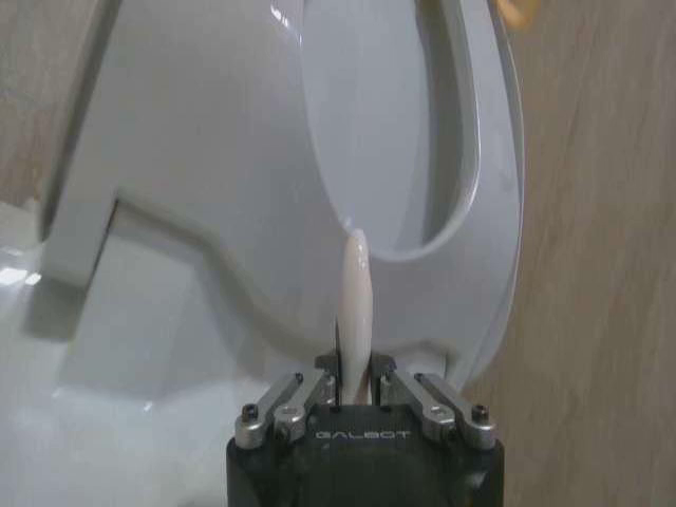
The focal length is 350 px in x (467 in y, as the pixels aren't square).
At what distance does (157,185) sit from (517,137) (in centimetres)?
36.7

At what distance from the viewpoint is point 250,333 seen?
0.265 m

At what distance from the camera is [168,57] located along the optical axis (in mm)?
192

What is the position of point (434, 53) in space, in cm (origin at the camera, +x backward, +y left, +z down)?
(-39.1, -10.7, -17.5)

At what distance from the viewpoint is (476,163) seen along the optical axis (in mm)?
347

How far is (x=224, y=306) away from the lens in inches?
9.72

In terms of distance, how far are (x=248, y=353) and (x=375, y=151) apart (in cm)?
19.7

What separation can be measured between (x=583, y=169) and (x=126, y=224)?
725 mm

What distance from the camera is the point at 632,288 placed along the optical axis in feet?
1.717

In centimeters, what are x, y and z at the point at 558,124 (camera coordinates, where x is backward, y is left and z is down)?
(-69.2, -44.1, -20.3)

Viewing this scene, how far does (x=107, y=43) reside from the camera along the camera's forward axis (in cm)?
17.9

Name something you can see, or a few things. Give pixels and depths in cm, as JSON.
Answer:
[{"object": "white handle", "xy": [353, 306], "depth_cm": 18.2}]

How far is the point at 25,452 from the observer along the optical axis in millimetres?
169

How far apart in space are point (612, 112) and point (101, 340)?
2.613ft

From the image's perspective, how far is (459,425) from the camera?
126 millimetres

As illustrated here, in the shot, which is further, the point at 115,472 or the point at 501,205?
the point at 501,205

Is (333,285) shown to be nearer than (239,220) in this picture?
No
